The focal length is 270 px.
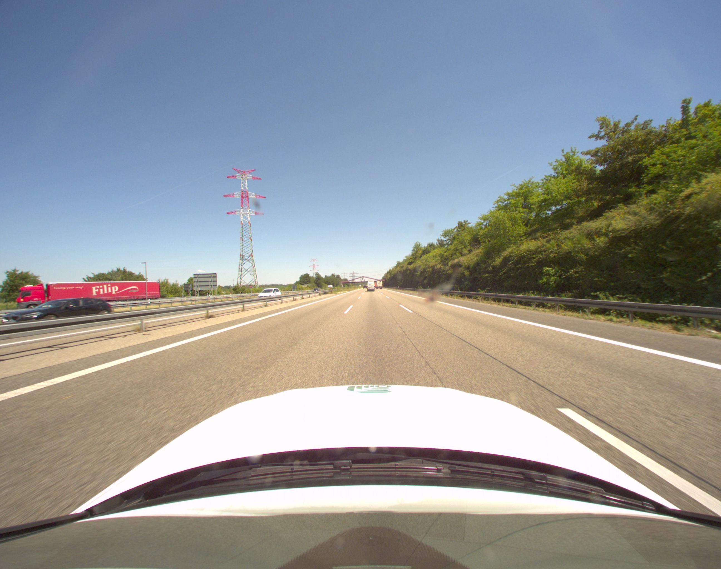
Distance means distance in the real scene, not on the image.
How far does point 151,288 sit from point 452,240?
190 ft

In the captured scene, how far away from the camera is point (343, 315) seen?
14381 millimetres

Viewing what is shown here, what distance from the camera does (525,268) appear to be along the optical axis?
72.3 ft

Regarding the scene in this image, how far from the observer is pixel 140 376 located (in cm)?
467

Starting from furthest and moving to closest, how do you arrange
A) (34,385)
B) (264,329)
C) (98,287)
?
(98,287)
(264,329)
(34,385)

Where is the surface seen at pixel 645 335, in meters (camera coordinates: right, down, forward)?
(7.88, 1.46, 7.60)

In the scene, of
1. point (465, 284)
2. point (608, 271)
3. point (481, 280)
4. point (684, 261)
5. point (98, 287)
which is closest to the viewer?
point (684, 261)

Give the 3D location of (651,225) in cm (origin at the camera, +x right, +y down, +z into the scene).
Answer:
(1318, -260, 1245)

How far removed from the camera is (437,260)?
59440 mm

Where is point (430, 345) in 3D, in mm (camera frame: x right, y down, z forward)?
(1622, 1531, 6702)

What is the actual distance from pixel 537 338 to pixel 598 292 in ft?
31.4

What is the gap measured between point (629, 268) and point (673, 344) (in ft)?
30.0

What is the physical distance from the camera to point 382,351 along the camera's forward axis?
20.4 feet

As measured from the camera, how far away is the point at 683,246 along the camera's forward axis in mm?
11017

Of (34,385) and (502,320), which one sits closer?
(34,385)

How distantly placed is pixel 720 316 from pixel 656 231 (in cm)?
669

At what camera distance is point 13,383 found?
4404 mm

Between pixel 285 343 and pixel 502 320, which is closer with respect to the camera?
pixel 285 343

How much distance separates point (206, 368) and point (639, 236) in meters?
18.4

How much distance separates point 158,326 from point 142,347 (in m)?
5.10

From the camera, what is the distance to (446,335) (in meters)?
8.04

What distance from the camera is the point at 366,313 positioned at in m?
14.8
